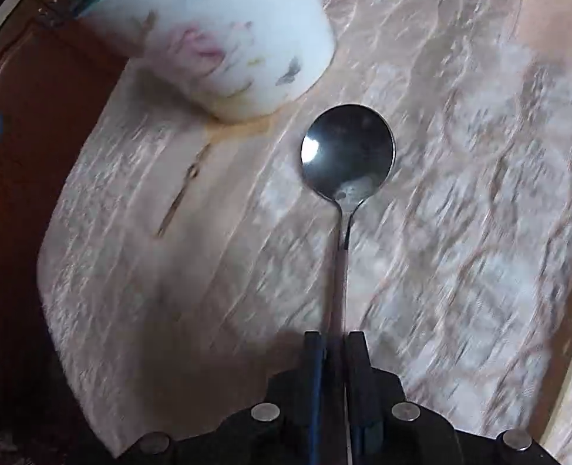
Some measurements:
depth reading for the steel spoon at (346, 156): 5.6 inches
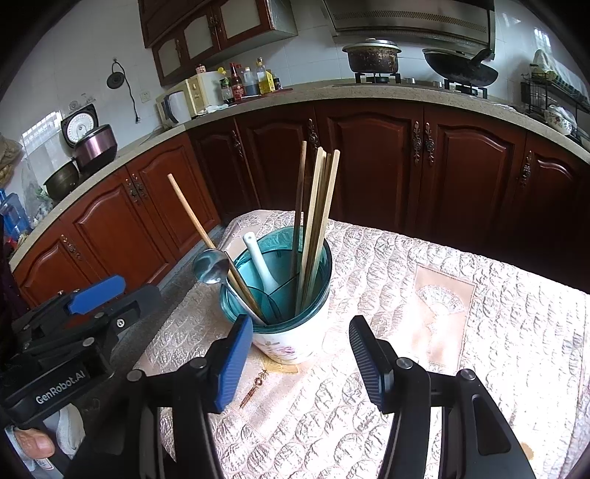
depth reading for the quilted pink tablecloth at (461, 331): 9.9 inches
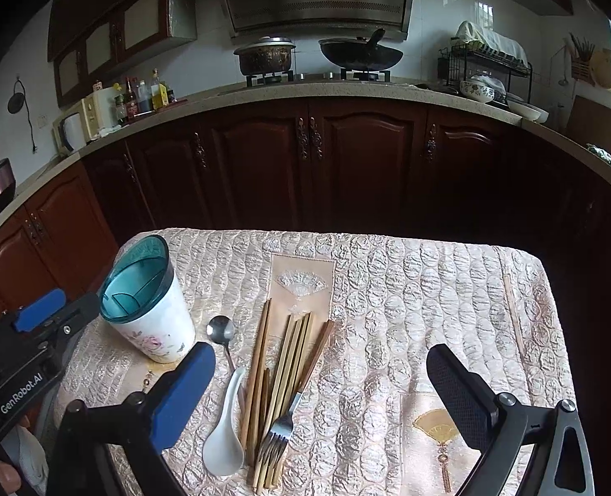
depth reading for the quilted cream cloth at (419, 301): 13.6 inches
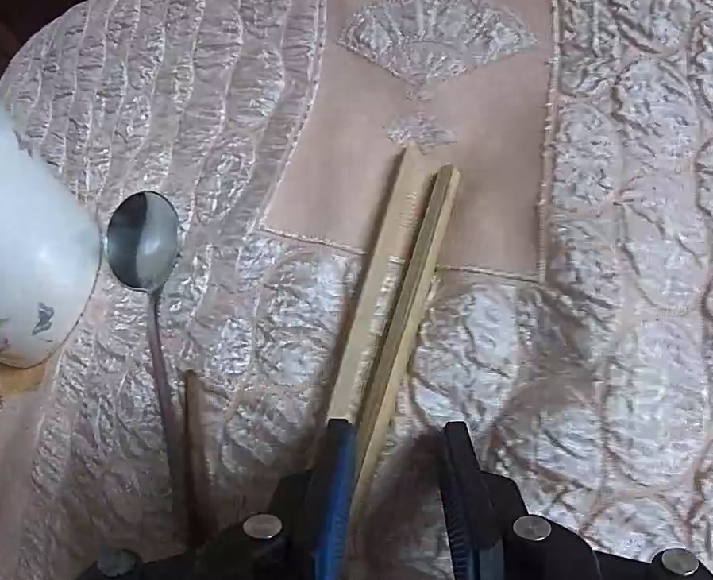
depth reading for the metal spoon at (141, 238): 7.2 inches
